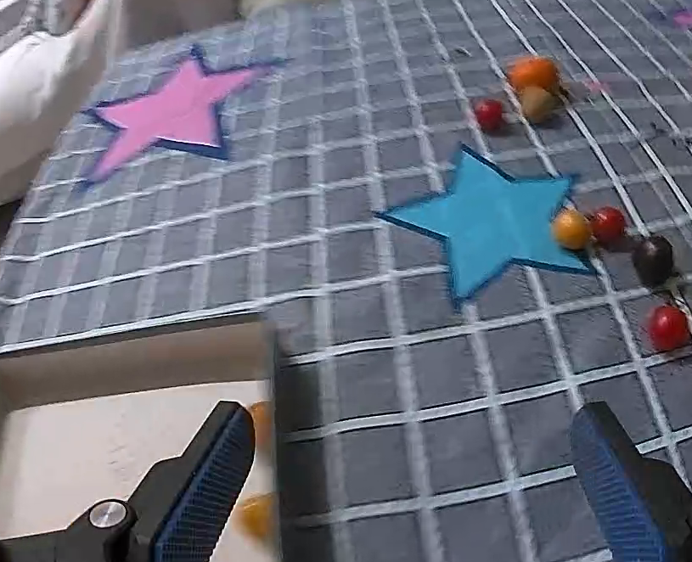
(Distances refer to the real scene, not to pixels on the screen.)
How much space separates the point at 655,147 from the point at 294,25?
0.399m

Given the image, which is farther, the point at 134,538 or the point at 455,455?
the point at 455,455

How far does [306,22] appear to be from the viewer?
0.530 metres

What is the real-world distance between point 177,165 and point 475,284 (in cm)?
26.1

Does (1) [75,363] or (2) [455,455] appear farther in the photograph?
(1) [75,363]

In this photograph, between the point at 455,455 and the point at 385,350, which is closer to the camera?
the point at 455,455

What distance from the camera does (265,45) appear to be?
0.513 meters

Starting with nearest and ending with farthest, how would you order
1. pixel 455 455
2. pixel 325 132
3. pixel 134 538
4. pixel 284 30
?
pixel 134 538, pixel 455 455, pixel 325 132, pixel 284 30

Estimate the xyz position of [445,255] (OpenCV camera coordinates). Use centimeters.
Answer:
(5.7, -1.5, 29.7)

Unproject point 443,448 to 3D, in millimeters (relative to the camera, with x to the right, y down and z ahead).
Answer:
(43, 77, 228)

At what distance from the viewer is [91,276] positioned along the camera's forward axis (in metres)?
0.347

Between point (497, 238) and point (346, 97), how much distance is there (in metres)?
0.198

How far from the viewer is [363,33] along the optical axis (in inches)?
19.22

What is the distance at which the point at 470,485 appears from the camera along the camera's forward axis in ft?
0.706

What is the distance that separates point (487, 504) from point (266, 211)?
0.759 feet

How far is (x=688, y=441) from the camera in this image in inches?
7.88

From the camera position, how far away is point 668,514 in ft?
0.223

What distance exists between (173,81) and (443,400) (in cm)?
43.9

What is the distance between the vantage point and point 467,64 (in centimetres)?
42.2

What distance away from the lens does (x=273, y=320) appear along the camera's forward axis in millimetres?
292

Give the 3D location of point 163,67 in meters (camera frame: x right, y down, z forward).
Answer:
(-0.212, -0.237, 0.533)

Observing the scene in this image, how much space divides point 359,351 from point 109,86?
18.20 inches

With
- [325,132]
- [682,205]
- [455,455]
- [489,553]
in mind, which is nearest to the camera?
[489,553]
